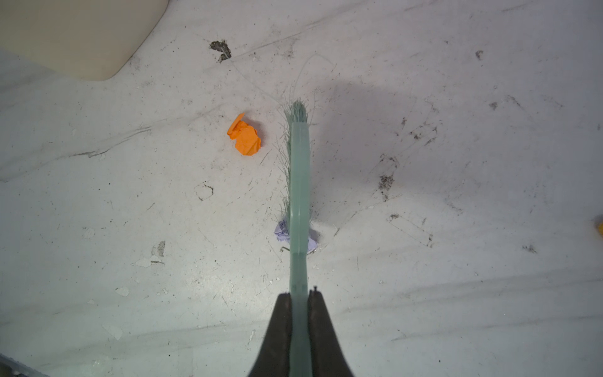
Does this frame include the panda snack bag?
No.

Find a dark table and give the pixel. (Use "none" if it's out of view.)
none

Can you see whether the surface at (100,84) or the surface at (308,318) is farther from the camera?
surface at (100,84)

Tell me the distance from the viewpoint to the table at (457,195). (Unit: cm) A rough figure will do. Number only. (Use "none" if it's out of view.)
23

